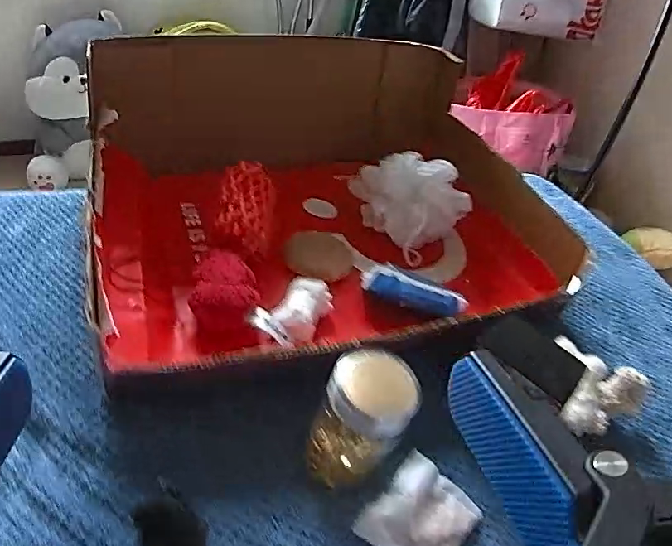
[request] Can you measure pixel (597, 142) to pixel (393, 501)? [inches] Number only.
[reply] 47
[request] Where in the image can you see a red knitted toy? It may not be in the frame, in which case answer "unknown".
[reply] (223, 290)
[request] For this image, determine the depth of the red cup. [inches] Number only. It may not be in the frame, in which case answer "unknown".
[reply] unknown
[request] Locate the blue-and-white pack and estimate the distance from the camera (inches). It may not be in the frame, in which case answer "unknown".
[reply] (413, 294), 14 inches
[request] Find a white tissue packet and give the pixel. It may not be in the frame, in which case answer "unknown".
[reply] (417, 513)
